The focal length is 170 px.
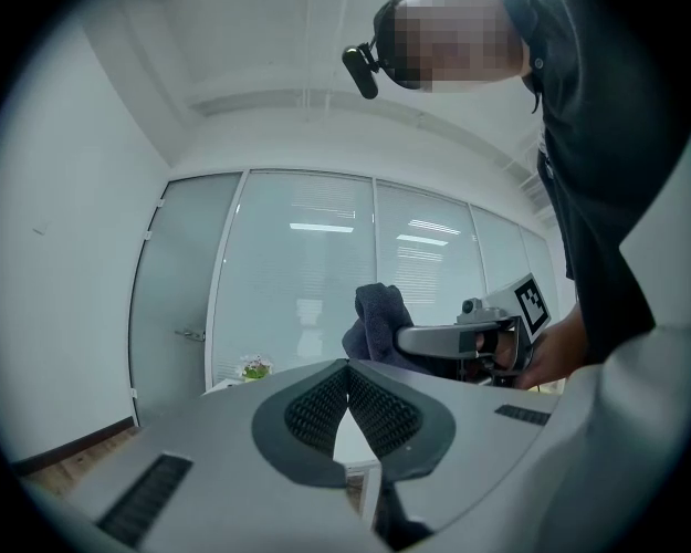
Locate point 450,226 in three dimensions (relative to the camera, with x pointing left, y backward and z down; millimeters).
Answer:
(-935, -1311, -451)

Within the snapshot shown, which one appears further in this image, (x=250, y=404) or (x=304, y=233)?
(x=304, y=233)

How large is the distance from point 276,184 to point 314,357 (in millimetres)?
1307

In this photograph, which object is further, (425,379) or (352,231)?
(352,231)

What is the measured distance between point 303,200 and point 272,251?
1.497 ft

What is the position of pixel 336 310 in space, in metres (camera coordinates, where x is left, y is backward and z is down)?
(0.055, -1.021, 0.210)

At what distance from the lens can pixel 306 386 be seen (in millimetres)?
67

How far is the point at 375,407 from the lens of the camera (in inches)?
2.72

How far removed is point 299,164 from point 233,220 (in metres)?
0.713

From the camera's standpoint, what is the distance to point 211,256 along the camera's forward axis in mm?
973

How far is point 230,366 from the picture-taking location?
2.775ft

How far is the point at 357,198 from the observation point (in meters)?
1.241

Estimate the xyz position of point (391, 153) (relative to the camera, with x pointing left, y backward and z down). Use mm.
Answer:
(-465, -1422, -1242)

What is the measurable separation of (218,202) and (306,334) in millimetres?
1215

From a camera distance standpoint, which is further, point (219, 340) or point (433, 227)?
point (433, 227)

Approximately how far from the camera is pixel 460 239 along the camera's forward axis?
1.289 meters

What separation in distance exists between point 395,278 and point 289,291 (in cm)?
70.6

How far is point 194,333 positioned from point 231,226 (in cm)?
77.7

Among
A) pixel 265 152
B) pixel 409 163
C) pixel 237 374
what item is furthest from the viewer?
pixel 409 163

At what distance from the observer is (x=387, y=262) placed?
1.134 metres

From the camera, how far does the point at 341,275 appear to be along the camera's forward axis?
1075 mm

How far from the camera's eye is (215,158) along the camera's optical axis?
1144 mm

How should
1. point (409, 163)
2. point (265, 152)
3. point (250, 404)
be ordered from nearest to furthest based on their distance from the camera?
point (250, 404)
point (265, 152)
point (409, 163)
